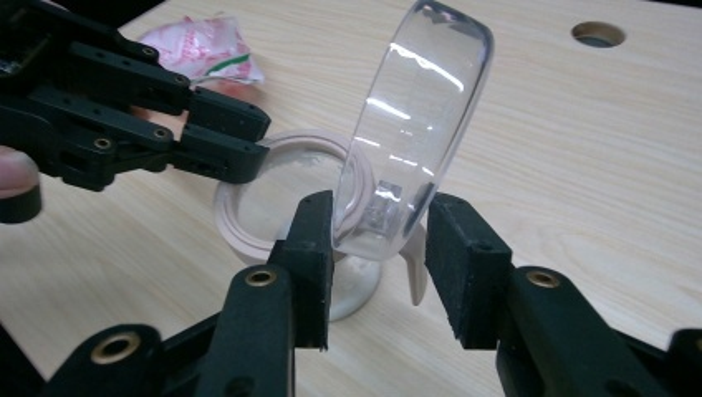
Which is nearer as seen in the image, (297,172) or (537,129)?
(297,172)

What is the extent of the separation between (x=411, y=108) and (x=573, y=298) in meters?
0.052

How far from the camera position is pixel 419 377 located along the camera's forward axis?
204 millimetres

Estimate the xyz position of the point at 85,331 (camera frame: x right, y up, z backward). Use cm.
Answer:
(-18.0, -9.1, -24.3)

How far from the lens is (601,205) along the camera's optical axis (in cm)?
25.4

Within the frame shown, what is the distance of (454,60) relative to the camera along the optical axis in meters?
0.088

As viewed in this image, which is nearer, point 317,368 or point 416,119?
point 416,119

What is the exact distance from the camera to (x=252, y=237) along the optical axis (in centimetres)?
16.9

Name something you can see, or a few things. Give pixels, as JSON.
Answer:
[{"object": "upright clear lid", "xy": [414, 131]}]

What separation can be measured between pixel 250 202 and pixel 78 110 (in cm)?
8.1

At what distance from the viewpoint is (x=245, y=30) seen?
1.483 feet

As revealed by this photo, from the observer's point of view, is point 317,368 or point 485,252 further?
point 317,368

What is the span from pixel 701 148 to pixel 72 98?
403mm

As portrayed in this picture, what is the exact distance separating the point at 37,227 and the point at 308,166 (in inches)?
10.44

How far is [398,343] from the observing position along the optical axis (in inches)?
8.50

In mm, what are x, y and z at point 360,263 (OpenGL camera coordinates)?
(7, -44, -240)

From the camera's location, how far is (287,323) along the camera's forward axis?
59mm

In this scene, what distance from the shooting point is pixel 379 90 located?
0.287ft
